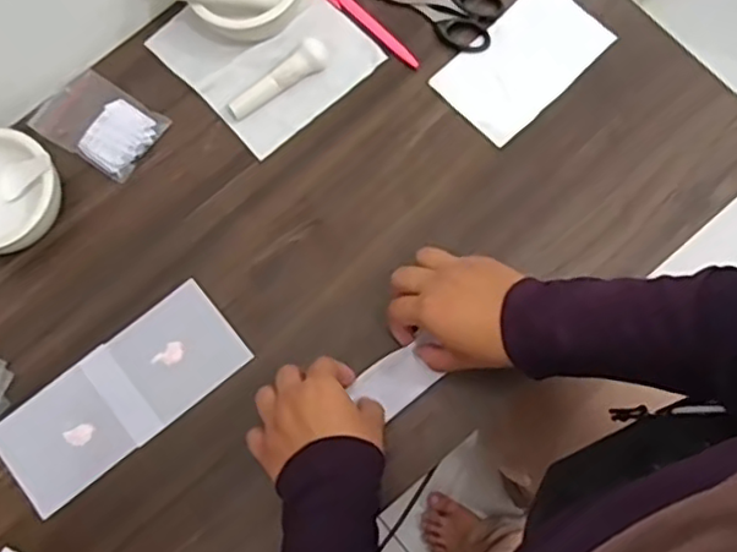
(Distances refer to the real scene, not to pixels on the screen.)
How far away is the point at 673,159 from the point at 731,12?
1139 millimetres

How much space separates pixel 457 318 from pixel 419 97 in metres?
0.226

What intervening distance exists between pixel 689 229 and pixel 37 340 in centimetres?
51.8

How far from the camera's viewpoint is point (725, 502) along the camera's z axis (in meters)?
0.215

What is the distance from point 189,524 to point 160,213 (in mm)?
249

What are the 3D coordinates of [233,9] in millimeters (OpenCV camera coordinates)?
(-110, -219, 619)

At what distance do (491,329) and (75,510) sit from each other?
0.342 m

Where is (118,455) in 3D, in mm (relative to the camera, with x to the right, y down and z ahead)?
(-189, 137, 561)

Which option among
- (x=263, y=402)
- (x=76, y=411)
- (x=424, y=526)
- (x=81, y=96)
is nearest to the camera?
(x=263, y=402)

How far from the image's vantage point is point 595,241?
570mm

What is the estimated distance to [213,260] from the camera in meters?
0.599

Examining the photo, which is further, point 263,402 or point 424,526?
point 424,526

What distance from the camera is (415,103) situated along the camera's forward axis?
617 mm

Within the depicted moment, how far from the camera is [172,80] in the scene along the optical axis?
0.643 m

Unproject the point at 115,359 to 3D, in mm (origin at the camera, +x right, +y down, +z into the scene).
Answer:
(-197, 66, 582)

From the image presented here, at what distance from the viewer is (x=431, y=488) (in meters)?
1.242

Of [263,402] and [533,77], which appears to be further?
[533,77]

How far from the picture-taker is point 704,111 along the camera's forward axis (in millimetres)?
594

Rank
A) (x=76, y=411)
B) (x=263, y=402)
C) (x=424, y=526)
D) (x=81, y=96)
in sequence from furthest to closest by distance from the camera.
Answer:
1. (x=424, y=526)
2. (x=81, y=96)
3. (x=76, y=411)
4. (x=263, y=402)

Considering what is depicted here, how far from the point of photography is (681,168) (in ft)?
1.898

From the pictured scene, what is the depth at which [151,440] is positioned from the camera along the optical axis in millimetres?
563

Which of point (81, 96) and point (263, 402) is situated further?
point (81, 96)

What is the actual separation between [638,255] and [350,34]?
30.3 centimetres
